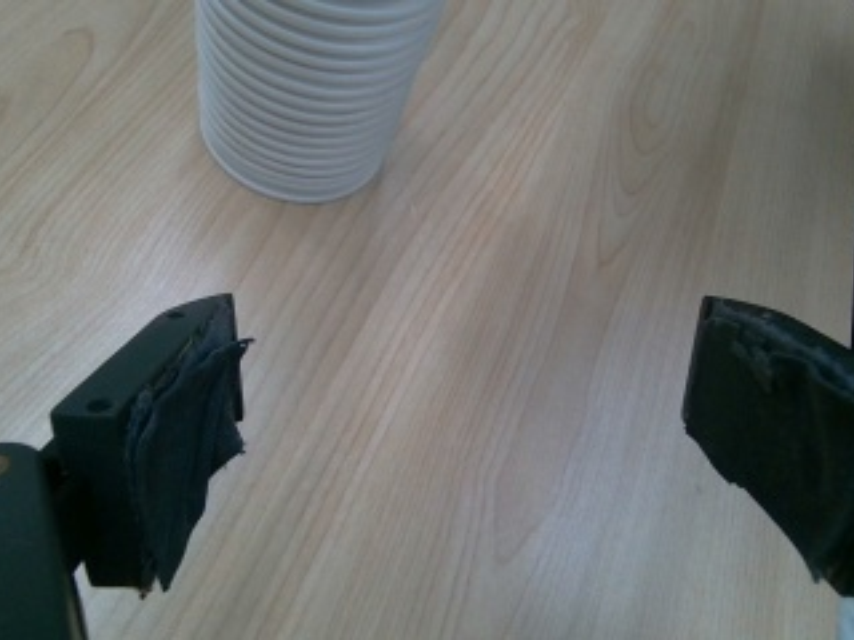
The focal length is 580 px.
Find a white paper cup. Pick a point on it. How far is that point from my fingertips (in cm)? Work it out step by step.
Where the fingertips would meet: at (455, 358), depth ≈ 11.4 cm
White paper cup: at (308, 62), depth ≈ 15.8 cm
Ahead = object depth − fingertip depth = 15.8 − 11.4 = 4.4 cm
Right of the fingertips ≈ -3.6 cm
Down from the fingertips ≈ -7.8 cm
Distance = √(ahead² + right² + down²) = √(4.4² + (-3.6)² + (-7.8)²) = 9.7 cm
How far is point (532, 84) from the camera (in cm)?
27.9
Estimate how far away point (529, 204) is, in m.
0.247
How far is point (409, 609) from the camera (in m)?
0.169
